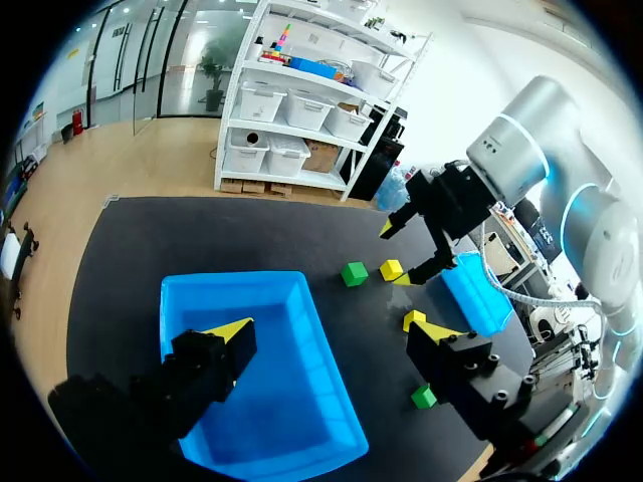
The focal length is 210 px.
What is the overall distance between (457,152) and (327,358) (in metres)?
3.460

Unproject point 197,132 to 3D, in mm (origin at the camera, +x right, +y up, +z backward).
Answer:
(-1582, 1340, -1868)

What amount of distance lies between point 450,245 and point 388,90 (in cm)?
149.6

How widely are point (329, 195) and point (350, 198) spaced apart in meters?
0.226

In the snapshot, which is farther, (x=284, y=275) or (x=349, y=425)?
(x=284, y=275)

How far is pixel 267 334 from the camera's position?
25.2 cm

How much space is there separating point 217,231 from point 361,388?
335 mm

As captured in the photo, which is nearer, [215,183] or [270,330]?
[270,330]

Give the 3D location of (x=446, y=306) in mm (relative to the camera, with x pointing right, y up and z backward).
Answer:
(269, -143, -426)

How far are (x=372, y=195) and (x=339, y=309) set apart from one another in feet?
6.152

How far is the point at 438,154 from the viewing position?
2579mm

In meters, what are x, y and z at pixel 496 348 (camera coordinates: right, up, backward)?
(0.456, -0.286, -0.395)

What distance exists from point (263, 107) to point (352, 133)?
68.4 centimetres

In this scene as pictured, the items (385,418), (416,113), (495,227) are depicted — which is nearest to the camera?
(385,418)

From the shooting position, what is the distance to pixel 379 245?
0.472 metres

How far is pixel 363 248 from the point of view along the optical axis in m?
0.443

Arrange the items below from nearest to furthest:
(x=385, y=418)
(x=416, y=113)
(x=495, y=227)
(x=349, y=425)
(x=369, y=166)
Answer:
(x=349, y=425), (x=385, y=418), (x=369, y=166), (x=416, y=113), (x=495, y=227)

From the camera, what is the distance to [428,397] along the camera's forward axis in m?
0.232

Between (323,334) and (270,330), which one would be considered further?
(270,330)

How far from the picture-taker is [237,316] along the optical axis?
249 mm

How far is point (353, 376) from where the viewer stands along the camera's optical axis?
25.6 cm

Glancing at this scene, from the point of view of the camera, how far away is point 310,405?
8.20 inches

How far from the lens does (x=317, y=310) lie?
30.6 centimetres
